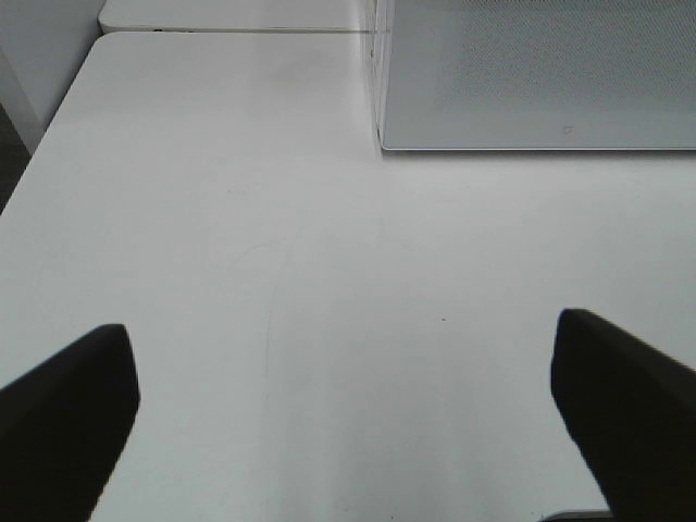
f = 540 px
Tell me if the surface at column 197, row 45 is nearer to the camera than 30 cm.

Nope

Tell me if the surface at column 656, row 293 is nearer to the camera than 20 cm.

Nope

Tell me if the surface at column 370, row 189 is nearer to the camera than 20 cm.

Nope

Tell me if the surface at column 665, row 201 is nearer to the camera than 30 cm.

Nope

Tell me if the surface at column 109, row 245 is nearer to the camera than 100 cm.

Yep

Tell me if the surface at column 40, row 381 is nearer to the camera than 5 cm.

Nope

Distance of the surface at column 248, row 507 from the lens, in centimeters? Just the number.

33.3

